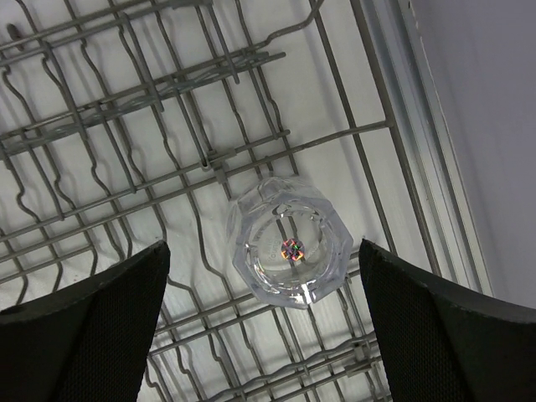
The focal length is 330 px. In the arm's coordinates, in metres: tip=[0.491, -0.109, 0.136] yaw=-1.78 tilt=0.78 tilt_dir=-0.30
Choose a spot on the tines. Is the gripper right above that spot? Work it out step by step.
Tines: pixel (126, 176)
Where the gripper would land: (258, 236)
Error right in the image ~ -0.095 m
Error up in the image ~ 0.032 m
Image right, in the arm's axes = (cos(yaw), sin(yaw)) = (cos(-1.78), sin(-1.78)) = (-0.208, -0.978)
Image up, in the arm's axes = (-sin(yaw), cos(yaw)) = (0.978, -0.208)
Move = error right * image right + error up * image up = -0.095 * (-0.208, -0.978) + 0.032 * (0.978, -0.208) = (0.051, 0.086) m
Goal = tip + move = (0.491, -0.109) + (0.051, 0.086) = (0.542, -0.023) m
Distance to move = sqrt(0.051**2 + 0.086**2) = 0.100 m
Lined up (within 0.02 m)? 0.100 >= 0.02, so no
